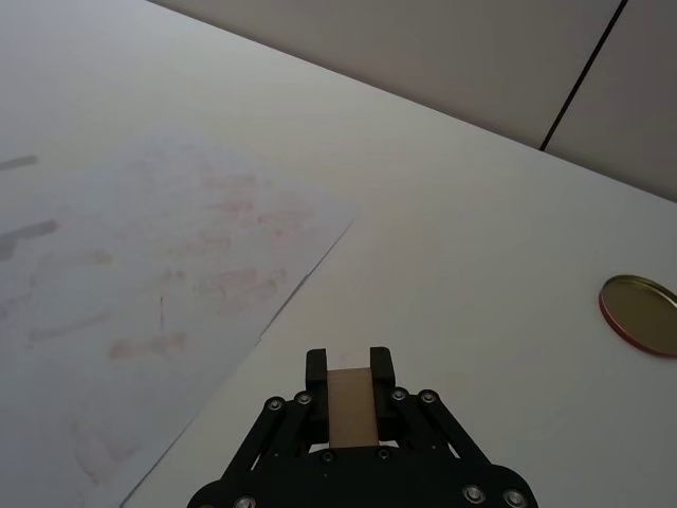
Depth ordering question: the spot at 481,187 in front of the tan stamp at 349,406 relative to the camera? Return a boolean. false
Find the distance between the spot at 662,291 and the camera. about 31.8 centimetres
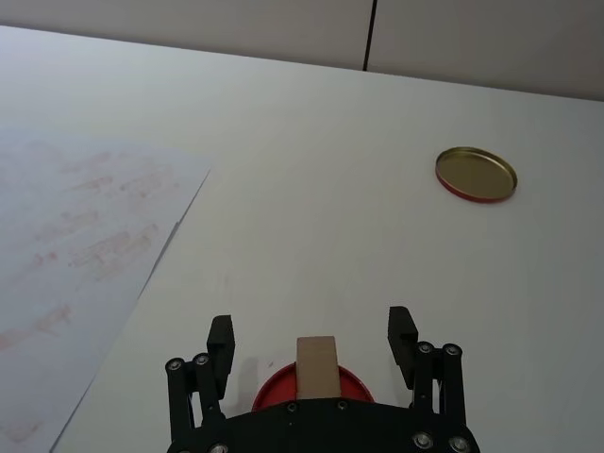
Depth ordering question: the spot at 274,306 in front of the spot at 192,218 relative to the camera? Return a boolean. true
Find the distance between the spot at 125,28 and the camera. about 46.8 centimetres
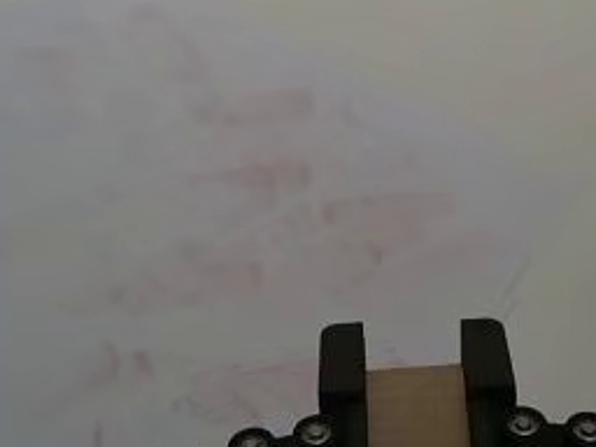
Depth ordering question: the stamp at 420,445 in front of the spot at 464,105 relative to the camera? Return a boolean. true
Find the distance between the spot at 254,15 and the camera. about 34.8 centimetres
